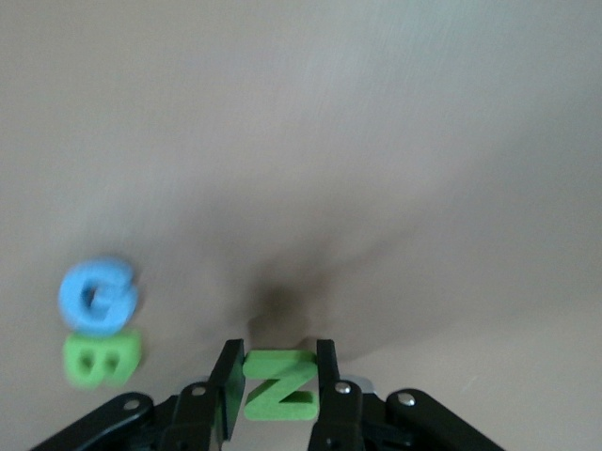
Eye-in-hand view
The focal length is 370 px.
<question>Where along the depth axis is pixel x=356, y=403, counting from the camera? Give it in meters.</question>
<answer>0.108 m</answer>
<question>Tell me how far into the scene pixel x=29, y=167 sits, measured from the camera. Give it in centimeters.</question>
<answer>15.4 cm</answer>
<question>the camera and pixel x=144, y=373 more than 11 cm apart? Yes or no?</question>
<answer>yes</answer>
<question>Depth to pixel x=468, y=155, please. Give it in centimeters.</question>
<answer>14.6 cm</answer>
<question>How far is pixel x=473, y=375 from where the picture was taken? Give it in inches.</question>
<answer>6.6 in</answer>
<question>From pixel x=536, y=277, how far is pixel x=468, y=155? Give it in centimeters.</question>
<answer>6.2 cm</answer>
